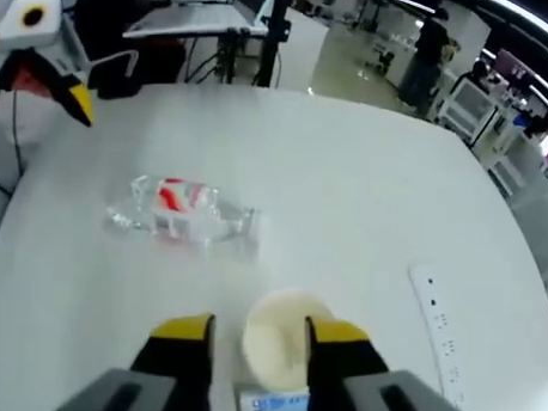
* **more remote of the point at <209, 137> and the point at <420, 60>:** the point at <420, 60>
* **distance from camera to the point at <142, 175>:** 30.2 centimeters
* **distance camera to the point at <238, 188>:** 32.4 centimeters
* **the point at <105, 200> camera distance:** 26.3 centimeters
